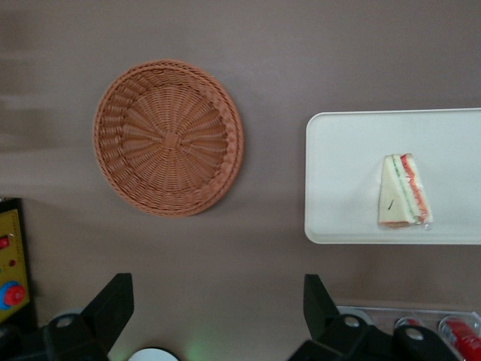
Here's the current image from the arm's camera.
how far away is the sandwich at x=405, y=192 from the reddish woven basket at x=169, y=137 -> 45.3 cm
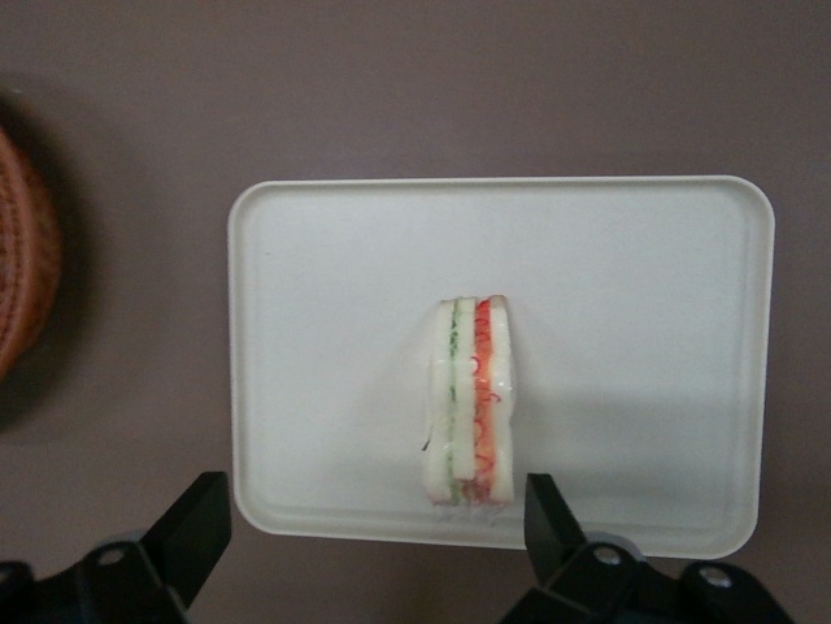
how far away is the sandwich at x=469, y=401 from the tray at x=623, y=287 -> 14.2 cm
